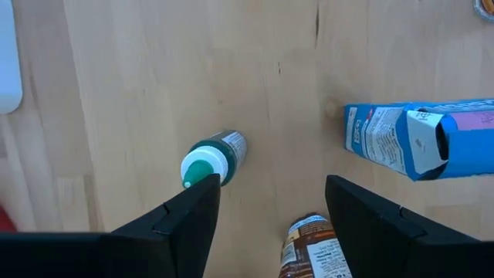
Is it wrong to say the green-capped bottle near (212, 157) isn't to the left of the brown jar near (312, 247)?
yes
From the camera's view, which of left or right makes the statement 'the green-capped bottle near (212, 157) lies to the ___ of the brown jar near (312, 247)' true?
left
